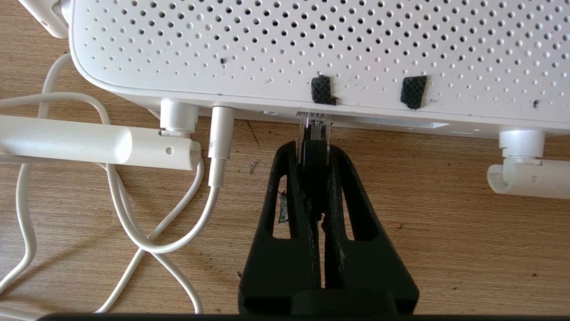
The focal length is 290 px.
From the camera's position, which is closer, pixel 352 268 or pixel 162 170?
pixel 352 268

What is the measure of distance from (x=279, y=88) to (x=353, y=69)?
0.095 feet

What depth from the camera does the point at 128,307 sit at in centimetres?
15.1

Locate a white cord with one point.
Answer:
(220, 133)

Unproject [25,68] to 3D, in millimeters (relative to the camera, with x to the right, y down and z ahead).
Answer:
(-134, -51, 148)

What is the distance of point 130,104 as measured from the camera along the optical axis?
0.149m

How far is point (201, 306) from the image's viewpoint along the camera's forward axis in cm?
14.8

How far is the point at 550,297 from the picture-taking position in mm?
157

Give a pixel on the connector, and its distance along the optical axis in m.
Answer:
(312, 126), 0.122 m

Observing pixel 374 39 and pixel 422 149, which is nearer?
pixel 374 39

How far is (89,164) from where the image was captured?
0.491ft

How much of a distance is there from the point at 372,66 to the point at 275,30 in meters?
0.039

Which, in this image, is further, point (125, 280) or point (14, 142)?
point (125, 280)

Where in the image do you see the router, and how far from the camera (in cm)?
[311,54], 11.0 cm

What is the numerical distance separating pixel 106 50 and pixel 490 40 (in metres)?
0.147

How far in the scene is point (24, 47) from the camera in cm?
14.8

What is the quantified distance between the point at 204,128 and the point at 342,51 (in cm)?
7.8

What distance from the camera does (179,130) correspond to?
12.2 cm

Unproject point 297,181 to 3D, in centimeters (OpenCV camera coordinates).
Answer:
(0.4, 0.5, 10.9)

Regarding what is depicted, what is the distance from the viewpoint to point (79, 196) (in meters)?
0.150
